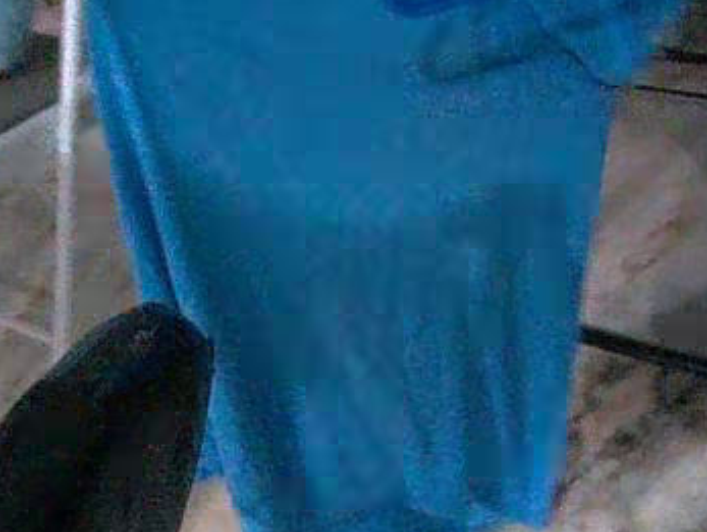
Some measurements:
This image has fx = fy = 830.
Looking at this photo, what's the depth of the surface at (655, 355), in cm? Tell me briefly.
The surface at (655, 355) sits 97.4 cm from the camera.
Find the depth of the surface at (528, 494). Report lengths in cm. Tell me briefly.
The depth of the surface at (528, 494) is 70.5 cm.
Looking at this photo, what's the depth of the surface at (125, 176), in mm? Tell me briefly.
The surface at (125, 176) sits 450 mm from the camera.
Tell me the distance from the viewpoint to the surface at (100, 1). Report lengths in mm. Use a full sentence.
In camera coordinates, the surface at (100, 1) has a depth of 411 mm.
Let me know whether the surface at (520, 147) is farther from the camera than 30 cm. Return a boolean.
True
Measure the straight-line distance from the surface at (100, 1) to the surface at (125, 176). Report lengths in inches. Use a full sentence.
A straight line from the surface at (100, 1) to the surface at (125, 176) would be 3.4 in long.
